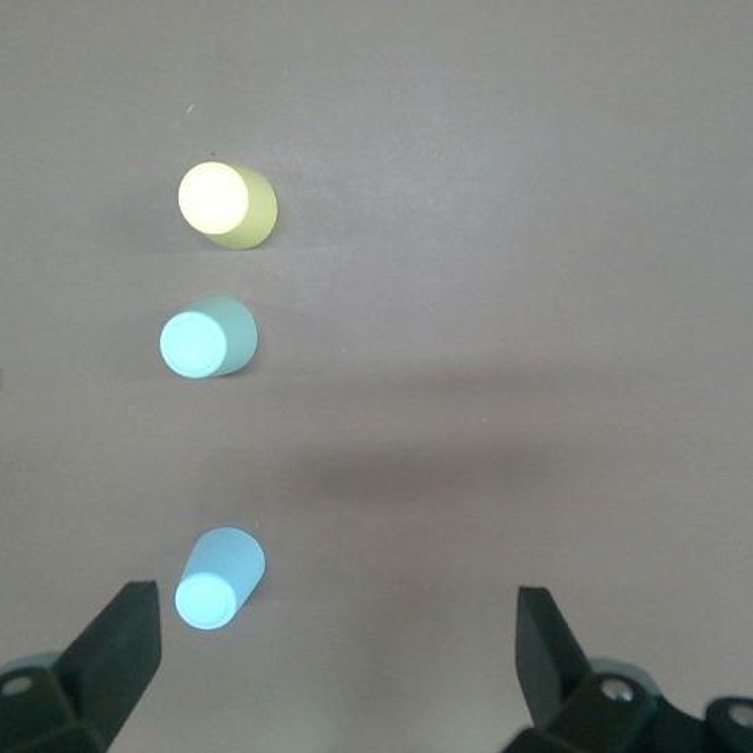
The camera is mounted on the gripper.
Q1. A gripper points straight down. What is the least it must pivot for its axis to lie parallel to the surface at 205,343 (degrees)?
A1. Around 90 degrees.

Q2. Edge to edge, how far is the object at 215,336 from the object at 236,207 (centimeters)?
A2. Around 4.7 cm.

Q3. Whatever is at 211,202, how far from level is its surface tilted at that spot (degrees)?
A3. Around 0 degrees.

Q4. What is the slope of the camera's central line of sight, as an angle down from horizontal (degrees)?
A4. Around 80 degrees.

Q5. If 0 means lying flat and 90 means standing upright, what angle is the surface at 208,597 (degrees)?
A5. Around 4 degrees.

